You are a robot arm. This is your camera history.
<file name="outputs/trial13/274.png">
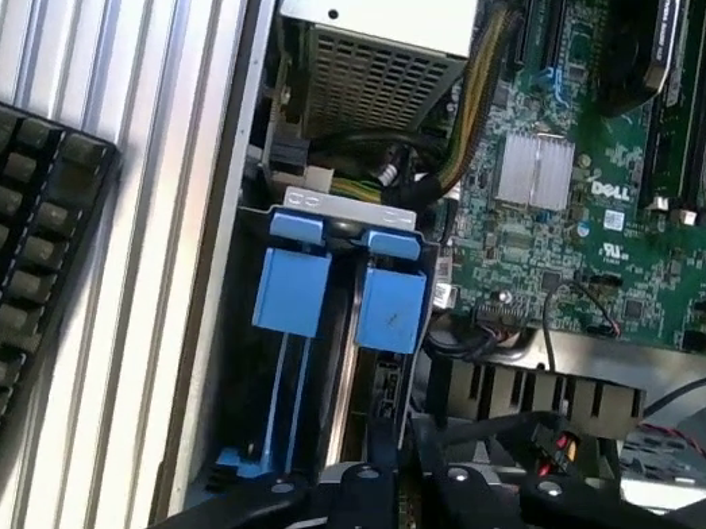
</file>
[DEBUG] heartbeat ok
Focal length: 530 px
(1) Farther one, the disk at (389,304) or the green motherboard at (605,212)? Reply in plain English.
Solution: The green motherboard is farther.
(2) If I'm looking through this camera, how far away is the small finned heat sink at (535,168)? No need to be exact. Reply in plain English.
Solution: Somewhere near 13 inches.
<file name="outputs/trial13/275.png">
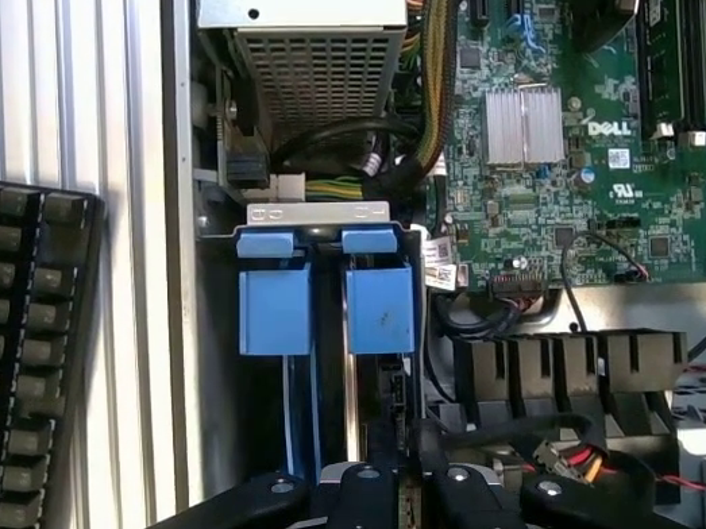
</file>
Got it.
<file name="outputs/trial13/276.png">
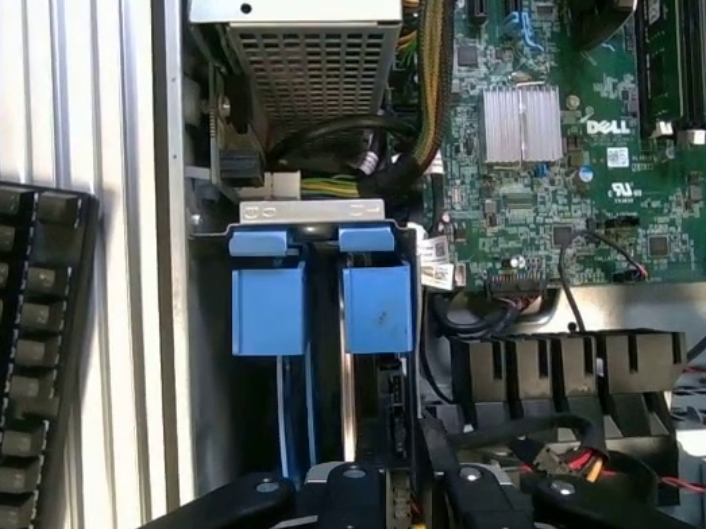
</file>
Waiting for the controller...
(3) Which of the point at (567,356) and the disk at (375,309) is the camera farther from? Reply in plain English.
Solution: The point at (567,356) is further.
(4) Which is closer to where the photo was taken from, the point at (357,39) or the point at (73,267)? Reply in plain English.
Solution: Going with the point at (357,39).
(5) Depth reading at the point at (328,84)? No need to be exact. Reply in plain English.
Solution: Its depth is about 8 inches.
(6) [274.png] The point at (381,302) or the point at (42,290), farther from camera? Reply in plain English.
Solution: The point at (42,290) is more distant.
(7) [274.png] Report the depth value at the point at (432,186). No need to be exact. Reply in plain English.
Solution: The camera is 10 inches from the point at (432,186).
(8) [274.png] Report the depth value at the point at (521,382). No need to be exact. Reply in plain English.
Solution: Somewhere near 10 inches.
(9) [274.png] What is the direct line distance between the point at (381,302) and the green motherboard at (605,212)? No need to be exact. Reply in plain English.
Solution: About 9 inches apart.
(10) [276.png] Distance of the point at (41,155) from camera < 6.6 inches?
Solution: no
